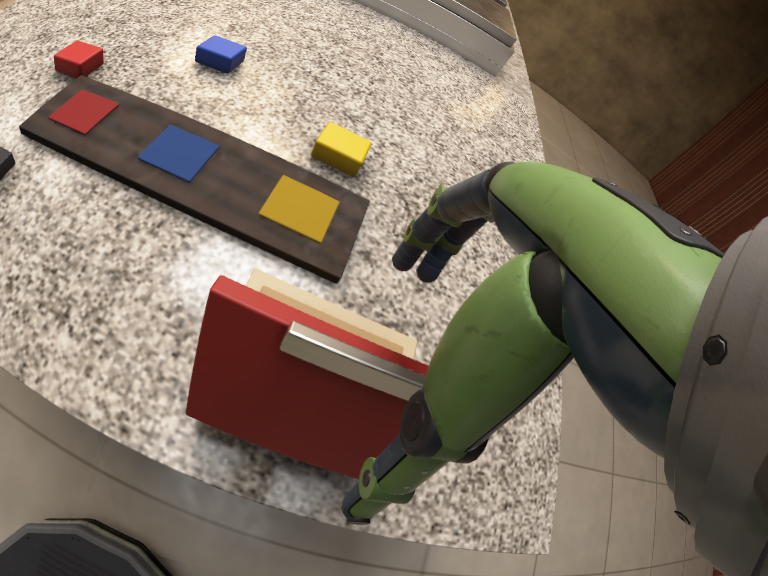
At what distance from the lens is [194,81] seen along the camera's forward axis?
0.507 metres

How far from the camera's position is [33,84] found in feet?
1.204

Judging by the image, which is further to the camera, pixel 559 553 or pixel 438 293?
pixel 559 553

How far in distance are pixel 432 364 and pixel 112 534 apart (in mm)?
1225

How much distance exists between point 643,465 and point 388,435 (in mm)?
2617

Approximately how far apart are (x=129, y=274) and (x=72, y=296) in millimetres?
70

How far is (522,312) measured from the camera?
0.251ft

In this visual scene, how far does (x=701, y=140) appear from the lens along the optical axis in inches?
151.61

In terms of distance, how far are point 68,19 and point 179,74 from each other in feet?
1.222

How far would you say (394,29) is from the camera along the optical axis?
909 mm

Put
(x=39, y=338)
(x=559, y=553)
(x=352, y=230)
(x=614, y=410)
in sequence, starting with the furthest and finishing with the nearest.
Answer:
(x=559, y=553), (x=352, y=230), (x=39, y=338), (x=614, y=410)

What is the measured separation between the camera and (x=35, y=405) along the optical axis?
0.849m

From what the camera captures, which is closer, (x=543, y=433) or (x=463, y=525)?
(x=463, y=525)

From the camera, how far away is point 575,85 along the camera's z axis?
4049mm

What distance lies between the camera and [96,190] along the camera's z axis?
36.2 centimetres

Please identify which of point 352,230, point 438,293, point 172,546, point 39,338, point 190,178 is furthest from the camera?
point 172,546

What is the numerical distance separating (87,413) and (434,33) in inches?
47.35

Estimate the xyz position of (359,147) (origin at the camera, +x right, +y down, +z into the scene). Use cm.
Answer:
(-3.6, -20.6, 53.2)

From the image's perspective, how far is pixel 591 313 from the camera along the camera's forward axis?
6.1 centimetres

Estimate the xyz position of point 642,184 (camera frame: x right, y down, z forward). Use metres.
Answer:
(3.720, -1.489, 4.484)

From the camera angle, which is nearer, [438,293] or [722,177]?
[438,293]

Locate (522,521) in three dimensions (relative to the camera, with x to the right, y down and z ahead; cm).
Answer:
(17.7, 29.8, 40.3)

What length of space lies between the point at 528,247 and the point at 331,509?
1.121 feet
